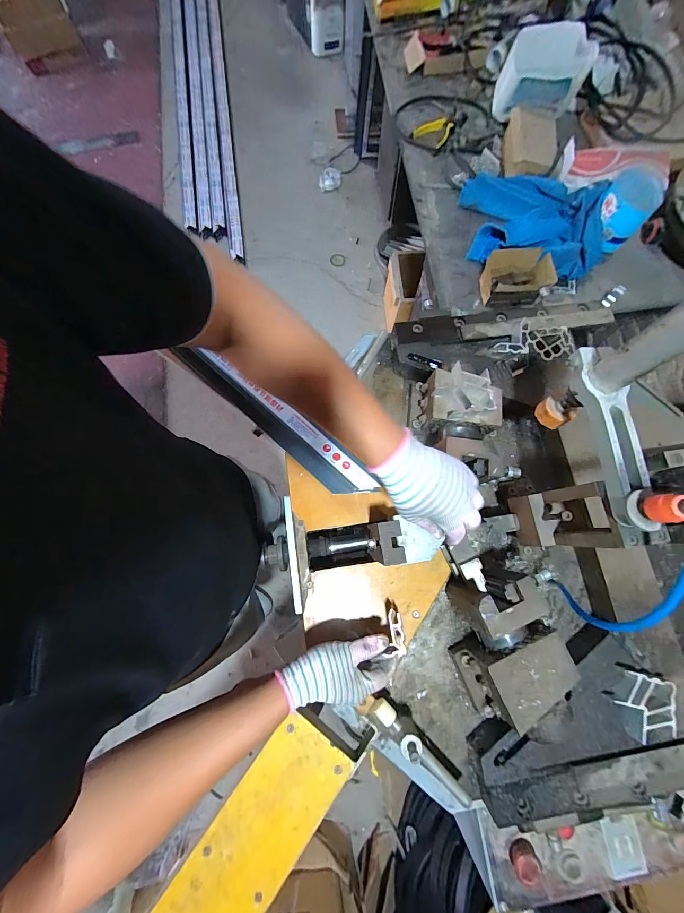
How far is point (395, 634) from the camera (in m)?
0.45
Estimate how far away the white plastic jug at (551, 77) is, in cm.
85.5
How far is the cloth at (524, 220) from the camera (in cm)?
80.0
